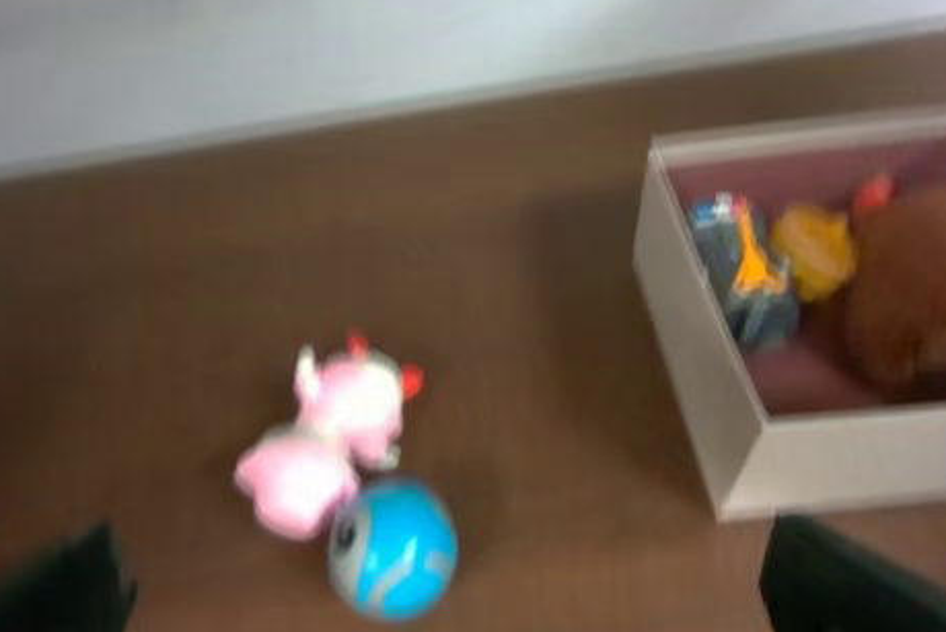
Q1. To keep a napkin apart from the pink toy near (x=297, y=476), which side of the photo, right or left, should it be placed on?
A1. right

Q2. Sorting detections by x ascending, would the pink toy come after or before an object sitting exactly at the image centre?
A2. before

